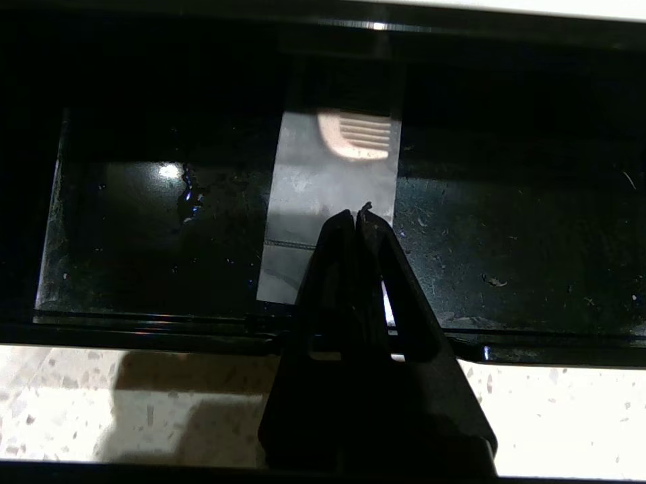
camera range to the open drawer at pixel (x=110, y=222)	5.7 in
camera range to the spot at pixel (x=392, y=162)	5.3 in
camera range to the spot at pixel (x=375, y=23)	3.6 in
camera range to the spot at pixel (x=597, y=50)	3.8 in
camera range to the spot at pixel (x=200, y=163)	5.8 in
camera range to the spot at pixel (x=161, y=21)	3.6 in
